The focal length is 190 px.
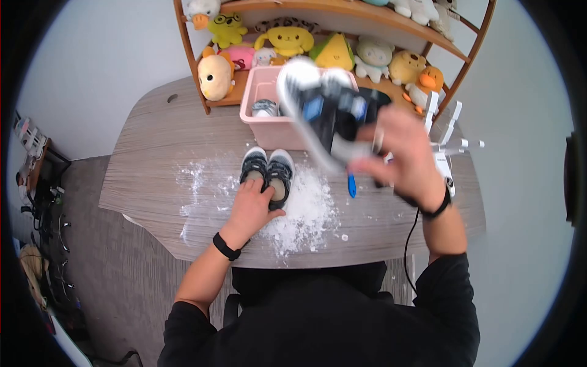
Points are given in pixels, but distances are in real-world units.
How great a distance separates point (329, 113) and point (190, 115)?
25.45 inches

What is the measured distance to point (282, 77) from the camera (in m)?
0.229

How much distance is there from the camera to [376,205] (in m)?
0.548

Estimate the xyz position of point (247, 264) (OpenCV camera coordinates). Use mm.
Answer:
(-128, 231, 470)

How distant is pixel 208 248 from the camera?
0.373 metres

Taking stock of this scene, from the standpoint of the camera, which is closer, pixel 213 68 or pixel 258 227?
pixel 258 227

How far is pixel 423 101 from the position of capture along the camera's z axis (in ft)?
2.031

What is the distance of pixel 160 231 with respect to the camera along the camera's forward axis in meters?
0.472

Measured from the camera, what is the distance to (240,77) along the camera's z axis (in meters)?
0.677

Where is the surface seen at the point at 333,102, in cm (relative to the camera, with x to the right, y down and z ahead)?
(4.7, -9.1, 20.5)

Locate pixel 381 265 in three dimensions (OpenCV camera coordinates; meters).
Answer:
(0.328, 0.319, 0.595)

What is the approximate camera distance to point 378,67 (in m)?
0.666

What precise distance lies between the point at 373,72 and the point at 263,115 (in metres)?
0.607

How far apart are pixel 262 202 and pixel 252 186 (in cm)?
5.5

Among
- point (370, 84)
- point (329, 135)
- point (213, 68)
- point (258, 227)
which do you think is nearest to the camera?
point (329, 135)

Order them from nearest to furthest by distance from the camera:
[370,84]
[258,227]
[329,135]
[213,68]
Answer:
1. [329,135]
2. [258,227]
3. [213,68]
4. [370,84]

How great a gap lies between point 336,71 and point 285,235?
41.6 centimetres

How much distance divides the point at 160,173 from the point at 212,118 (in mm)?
279

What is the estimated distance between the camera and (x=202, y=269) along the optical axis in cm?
34.3

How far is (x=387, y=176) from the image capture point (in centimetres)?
21.7

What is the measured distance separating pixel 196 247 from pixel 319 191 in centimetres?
40.4

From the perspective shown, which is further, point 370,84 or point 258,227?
point 370,84
